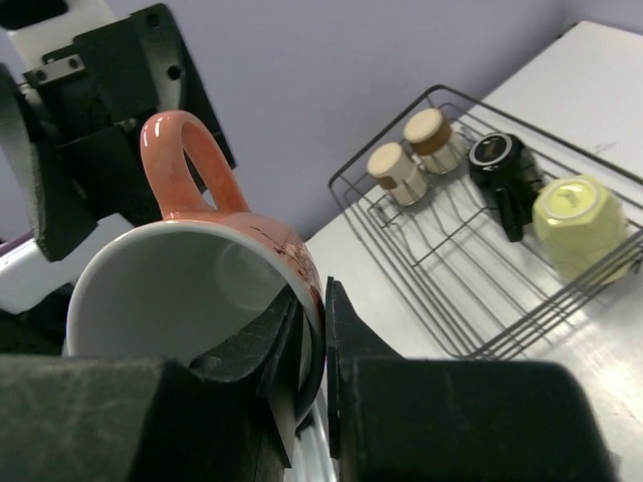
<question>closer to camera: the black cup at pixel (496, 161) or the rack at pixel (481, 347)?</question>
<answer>the rack</answer>
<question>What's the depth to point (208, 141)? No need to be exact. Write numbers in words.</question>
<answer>one hundred fifty-five millimetres</answer>
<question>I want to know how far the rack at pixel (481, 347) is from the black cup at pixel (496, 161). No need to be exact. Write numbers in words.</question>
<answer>two hundred fifteen millimetres</answer>
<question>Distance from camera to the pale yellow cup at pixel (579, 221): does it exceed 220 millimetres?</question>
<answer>yep</answer>
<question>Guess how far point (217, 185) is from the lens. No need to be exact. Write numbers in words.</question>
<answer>one hundred fifty-seven millimetres</answer>
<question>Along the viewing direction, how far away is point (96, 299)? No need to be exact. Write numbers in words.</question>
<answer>one hundred twenty-nine millimetres</answer>
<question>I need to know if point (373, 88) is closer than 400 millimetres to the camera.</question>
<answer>nope</answer>
